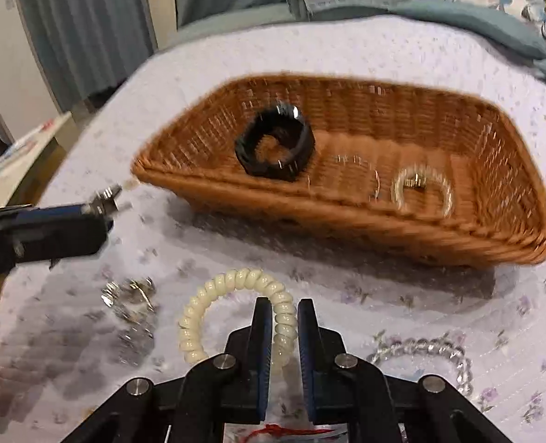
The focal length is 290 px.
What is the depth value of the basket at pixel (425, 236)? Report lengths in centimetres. I'd say 11.2 cm.
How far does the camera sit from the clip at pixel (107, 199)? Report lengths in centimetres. Depth: 12.0 cm.
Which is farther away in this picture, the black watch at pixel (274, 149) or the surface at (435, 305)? The black watch at pixel (274, 149) sits farther back.
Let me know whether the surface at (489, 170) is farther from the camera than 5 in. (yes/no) yes
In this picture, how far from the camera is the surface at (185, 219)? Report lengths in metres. The depth is 0.227 m.
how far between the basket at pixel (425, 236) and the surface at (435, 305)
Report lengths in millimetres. roughly 63 mm
